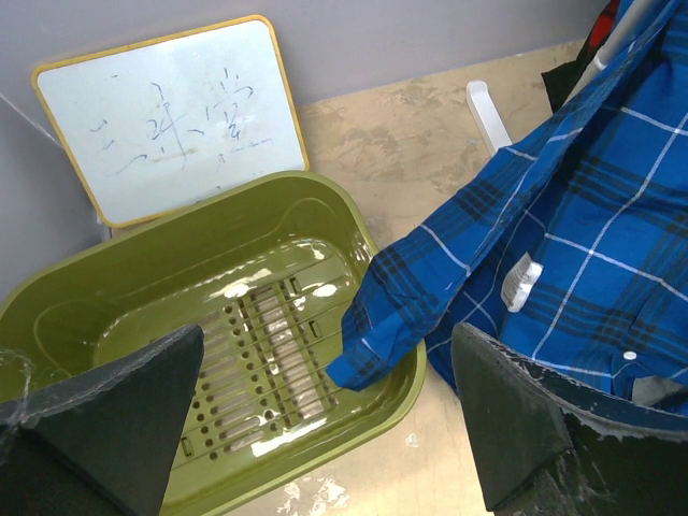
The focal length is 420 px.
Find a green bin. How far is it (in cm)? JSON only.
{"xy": [261, 263], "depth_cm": 56.3}
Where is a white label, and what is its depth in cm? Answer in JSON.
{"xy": [524, 274], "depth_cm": 42.8}
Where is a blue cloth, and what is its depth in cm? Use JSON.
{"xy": [586, 196], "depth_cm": 39.1}
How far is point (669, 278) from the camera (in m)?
0.382
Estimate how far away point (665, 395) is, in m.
0.415
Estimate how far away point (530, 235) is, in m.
0.439
